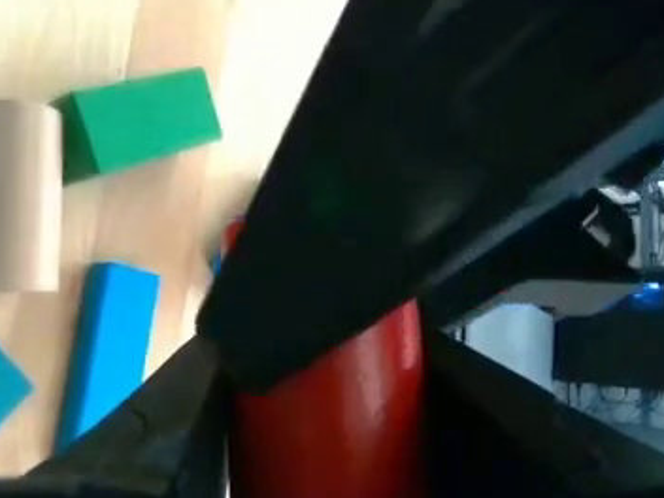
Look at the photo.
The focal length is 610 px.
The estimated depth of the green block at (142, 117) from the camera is 219 mm.
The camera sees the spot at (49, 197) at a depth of 190 mm.
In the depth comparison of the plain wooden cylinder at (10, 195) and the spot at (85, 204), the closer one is the plain wooden cylinder at (10, 195).
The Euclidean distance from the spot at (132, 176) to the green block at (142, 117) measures 34 mm.
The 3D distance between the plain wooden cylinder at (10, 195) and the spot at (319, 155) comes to 149 mm.
